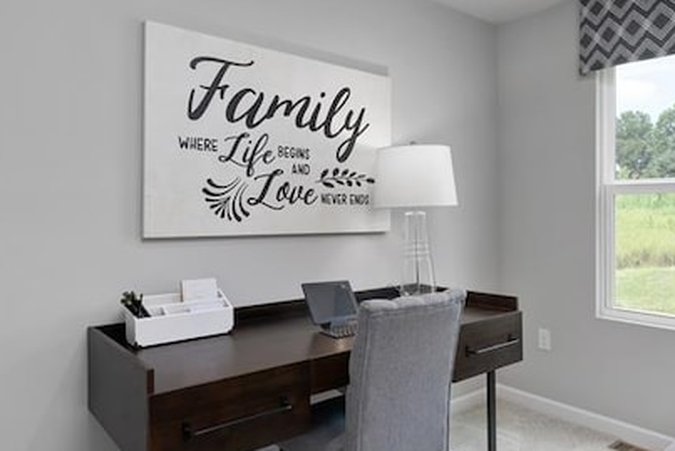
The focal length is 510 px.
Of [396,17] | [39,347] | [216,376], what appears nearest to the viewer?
[216,376]

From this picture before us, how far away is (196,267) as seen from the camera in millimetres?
2090

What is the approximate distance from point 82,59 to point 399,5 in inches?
61.6

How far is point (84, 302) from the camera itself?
188 centimetres

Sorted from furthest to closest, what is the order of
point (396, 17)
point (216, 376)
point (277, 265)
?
point (396, 17) > point (277, 265) > point (216, 376)

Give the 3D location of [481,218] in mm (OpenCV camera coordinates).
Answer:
(893, -41, 3086)

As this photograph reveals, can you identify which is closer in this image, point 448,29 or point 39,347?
point 39,347

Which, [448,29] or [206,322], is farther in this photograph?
[448,29]

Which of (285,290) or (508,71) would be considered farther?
(508,71)

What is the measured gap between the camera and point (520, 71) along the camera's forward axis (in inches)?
120

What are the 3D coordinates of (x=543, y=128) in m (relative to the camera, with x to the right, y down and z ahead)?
(1.22, -0.57, 2.92)

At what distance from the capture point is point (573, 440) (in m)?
2.53

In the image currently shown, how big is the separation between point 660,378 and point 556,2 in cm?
211

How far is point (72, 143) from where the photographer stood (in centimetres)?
186

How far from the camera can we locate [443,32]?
9.52 ft

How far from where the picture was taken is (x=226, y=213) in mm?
2124

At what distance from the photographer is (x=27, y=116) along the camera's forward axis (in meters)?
1.79

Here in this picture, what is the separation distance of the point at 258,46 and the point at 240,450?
1573mm

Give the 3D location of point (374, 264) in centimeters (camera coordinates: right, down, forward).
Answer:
(19, 20, 259)

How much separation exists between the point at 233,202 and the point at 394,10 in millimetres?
1362

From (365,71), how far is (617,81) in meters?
1.37

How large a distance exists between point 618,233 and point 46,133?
263 centimetres

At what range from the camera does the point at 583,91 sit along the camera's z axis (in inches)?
107
